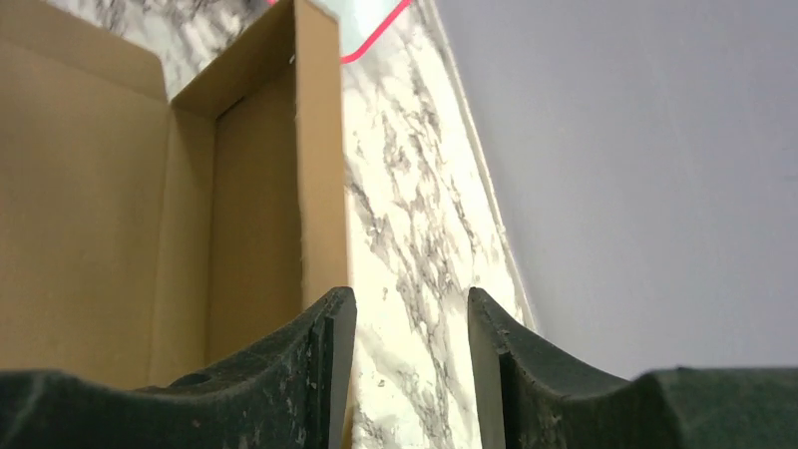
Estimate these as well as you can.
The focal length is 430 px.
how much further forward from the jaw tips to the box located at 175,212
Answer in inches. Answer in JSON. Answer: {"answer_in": 4.2}
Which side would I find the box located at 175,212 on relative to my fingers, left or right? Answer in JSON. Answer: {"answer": "left"}
